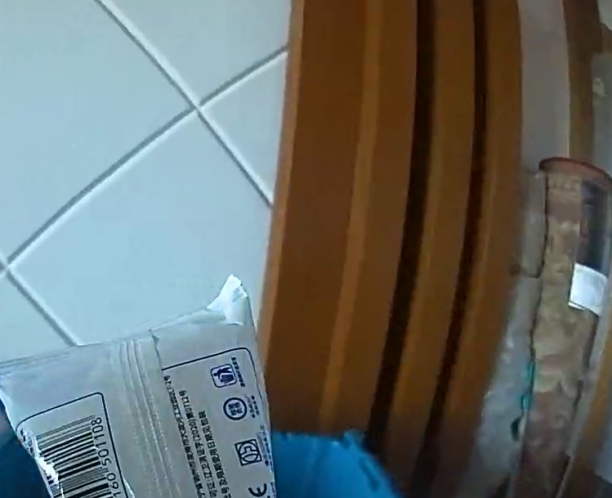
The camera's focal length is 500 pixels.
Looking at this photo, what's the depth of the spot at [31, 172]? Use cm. The depth is 67.8 cm.
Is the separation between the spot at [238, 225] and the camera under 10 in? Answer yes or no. no
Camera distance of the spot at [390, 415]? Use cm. That's 83.0 cm.
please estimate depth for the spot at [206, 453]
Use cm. 10.4 cm, roughly.
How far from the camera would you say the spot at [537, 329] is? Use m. 1.006 m.
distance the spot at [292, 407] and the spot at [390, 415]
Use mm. 182 mm
